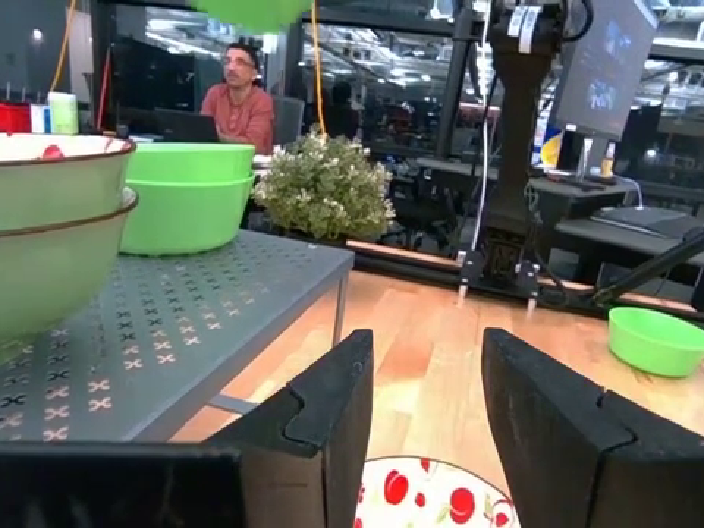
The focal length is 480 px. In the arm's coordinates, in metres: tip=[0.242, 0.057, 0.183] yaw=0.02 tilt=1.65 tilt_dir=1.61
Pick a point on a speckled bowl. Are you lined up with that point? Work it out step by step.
Speckled bowl: at (434, 493)
Going straight down, the gripper lands: below the picture
Offset right in the picture ≈ 0.041 m
Offset up in the picture ≈ 0.116 m
Picture right, in the arm's axes = (cos(yaw), sin(yaw)) = (cos(0.02), sin(0.02)) = (1.000, 0.020)
Picture up, in the arm's axes = (-sin(yaw), cos(yaw)) = (-0.020, 1.000)
Move = offset right * picture right + offset up * picture up = 0.041 * (1.000, 0.020) + 0.116 * (-0.020, 1.000) = (0.039, 0.117) m
New position = tip + move = (0.242, 0.057) + (0.039, 0.117) = (0.281, 0.174) m
Distance to move = sqrt(0.039^2 + 0.117^2) = 0.123 m
Lined up (within 0.02 m)? 0.123 >= 0.02, so no
